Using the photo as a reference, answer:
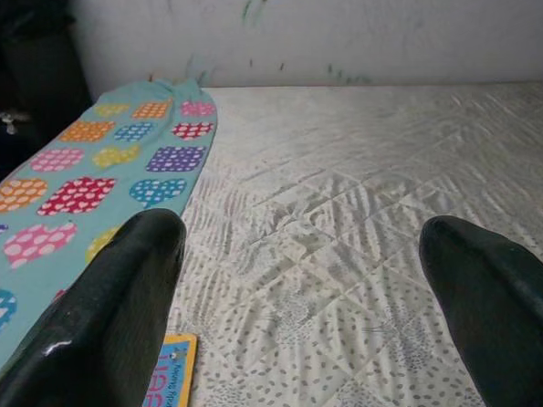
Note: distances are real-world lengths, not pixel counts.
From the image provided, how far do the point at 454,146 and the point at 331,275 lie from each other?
0.594 m

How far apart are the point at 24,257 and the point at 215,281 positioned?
35.9 centimetres

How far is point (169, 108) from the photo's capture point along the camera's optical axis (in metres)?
1.217

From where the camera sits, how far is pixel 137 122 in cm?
113.6

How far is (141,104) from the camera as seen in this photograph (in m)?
1.252

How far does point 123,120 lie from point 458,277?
1.212m

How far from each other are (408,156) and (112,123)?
2.831ft

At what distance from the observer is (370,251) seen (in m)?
0.633

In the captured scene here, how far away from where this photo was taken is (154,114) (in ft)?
3.868

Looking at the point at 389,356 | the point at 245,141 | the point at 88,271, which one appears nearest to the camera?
the point at 88,271

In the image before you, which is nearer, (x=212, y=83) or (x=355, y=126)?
(x=355, y=126)

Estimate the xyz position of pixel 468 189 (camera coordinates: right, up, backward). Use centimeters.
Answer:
(42.5, 3.0, -78.7)

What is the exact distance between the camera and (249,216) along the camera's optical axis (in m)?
0.734

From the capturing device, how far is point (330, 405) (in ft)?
1.380

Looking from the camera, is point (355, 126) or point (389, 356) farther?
point (355, 126)

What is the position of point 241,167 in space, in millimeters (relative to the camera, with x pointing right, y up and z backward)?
(-73, 87, -904)

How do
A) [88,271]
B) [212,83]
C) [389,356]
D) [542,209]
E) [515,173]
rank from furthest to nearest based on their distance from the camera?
1. [212,83]
2. [515,173]
3. [542,209]
4. [389,356]
5. [88,271]

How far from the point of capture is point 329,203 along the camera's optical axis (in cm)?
75.7

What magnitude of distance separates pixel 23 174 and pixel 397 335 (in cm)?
90.9

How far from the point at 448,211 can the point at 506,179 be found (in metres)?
0.216

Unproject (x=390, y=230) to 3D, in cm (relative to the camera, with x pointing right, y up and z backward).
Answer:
(21.9, -5.0, -67.9)

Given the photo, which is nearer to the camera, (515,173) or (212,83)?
(515,173)

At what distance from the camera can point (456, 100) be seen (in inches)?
48.76
